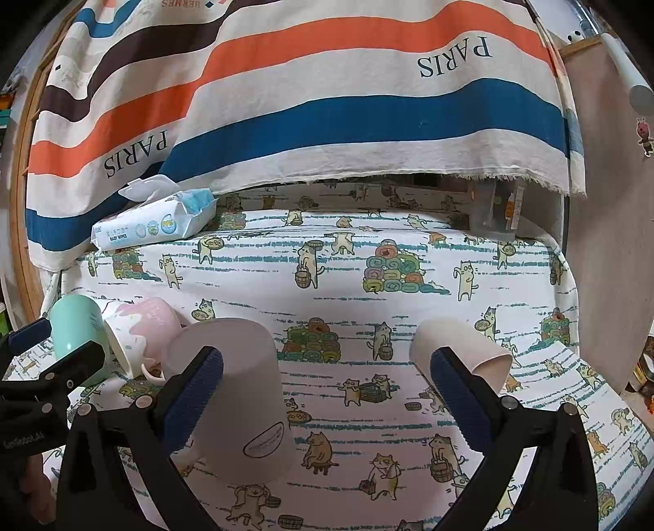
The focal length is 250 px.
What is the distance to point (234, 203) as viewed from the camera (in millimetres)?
419

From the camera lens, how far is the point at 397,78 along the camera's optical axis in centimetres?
24.5

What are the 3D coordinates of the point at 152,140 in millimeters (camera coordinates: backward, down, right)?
(-287, -217, -281)

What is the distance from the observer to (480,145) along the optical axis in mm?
211

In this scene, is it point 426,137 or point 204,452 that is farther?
point 426,137

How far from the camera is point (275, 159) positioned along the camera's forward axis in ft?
1.034

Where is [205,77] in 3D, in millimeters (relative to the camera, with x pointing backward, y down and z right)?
(-244, -283, -175)

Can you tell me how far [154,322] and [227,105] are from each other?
0.305 meters

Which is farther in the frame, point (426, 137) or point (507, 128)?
point (426, 137)

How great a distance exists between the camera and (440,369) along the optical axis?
3.66 inches

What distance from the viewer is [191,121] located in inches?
10.85

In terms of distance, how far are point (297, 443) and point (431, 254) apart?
0.247 meters

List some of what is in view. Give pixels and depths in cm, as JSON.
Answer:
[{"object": "grey cup", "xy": [241, 400], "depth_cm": 11.7}, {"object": "cream cup", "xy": [462, 347], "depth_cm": 20.5}]

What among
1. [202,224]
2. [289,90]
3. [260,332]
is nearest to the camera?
[260,332]

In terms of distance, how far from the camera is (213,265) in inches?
11.48

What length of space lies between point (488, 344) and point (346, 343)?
0.565 ft

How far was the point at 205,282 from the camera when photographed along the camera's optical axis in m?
0.299

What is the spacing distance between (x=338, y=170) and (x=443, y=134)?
14.9cm
